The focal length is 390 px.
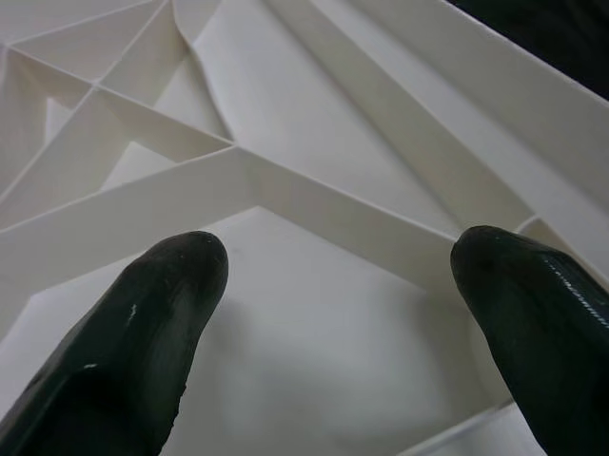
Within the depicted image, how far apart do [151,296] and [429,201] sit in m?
0.102

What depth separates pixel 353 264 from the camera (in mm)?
131

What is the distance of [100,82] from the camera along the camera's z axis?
170 mm

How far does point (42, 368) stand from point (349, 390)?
7.6cm

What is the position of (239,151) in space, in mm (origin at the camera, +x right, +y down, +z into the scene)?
(-26, -27, 143)

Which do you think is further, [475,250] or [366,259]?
[366,259]

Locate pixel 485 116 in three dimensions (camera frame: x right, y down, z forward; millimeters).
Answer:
(70, -43, 152)

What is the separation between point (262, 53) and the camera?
209mm

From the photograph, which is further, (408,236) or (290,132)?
(290,132)

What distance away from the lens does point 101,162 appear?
170 mm

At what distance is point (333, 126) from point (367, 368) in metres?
0.101

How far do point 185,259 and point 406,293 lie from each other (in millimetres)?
73

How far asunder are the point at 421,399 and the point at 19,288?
14.0cm

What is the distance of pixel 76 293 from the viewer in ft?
0.460

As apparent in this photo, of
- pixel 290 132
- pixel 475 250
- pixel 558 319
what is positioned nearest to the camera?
pixel 558 319

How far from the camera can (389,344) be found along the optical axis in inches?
4.49

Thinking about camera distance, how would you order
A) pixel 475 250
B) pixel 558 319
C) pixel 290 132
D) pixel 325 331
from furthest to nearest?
pixel 290 132
pixel 325 331
pixel 475 250
pixel 558 319

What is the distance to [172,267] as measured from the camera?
73 mm

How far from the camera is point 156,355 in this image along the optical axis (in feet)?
0.203

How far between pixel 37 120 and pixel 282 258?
0.153 m

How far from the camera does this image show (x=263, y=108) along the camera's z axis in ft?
0.595

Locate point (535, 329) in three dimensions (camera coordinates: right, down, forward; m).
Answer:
(0.039, 0.018, 0.067)

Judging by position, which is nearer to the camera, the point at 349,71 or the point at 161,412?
the point at 161,412
